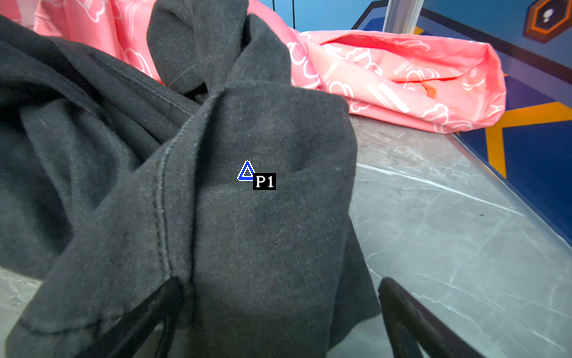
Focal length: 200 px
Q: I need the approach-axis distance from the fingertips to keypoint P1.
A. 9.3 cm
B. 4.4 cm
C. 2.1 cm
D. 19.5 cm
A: C. 2.1 cm
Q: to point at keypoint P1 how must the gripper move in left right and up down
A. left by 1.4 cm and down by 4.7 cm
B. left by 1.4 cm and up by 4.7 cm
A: B. left by 1.4 cm and up by 4.7 cm
